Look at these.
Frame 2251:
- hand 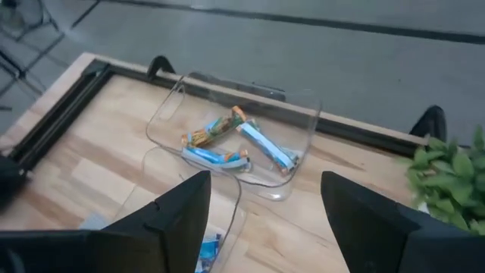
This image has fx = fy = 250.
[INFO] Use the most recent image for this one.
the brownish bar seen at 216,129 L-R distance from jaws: 63 mm to the left
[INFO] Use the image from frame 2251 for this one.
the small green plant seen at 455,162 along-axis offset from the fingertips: 152 mm
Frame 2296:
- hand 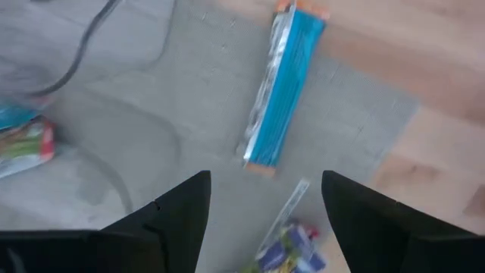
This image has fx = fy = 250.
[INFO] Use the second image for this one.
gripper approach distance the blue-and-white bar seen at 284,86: 93 mm
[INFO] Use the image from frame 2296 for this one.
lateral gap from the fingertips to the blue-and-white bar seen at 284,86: 20 mm to the right
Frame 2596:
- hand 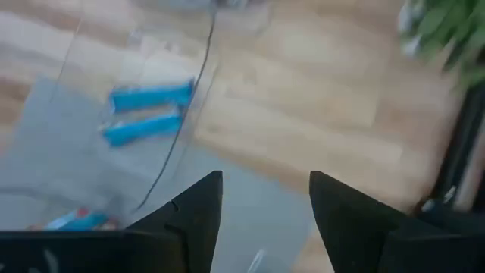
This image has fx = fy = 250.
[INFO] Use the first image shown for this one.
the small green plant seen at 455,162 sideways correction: 228 mm to the right
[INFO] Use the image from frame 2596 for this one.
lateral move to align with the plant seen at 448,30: 206 mm to the right
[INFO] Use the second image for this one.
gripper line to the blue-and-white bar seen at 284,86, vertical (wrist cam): 26 mm up
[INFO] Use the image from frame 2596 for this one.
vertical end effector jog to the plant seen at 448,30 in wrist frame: 71 mm up
